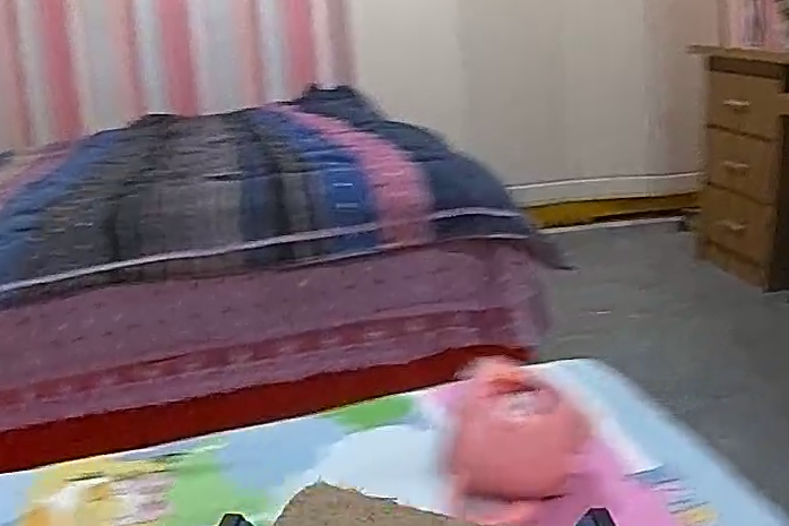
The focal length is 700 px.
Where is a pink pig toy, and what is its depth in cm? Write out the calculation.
Location: (521, 434)
Edges: (452, 425), (574, 472)
Size in pixels = √((574 - 452)² + (472 - 425)²) = 131 px
Actual size ≈ 7.6 cm
Depth = focal length · actual size / size in pixels = 700 · 7.6 / 131 = 40.6 cm
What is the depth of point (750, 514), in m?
0.377
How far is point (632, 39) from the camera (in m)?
2.474
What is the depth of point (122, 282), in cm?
103.3
